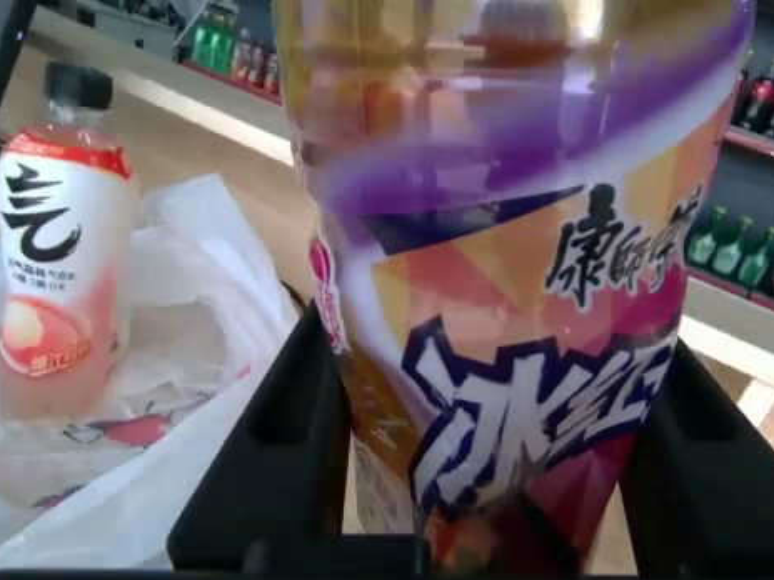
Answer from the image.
The longest measurement of the bottle at 67,197 is around 200mm.
In this image, the depth of the bottle at 67,197 is roughly 270mm.
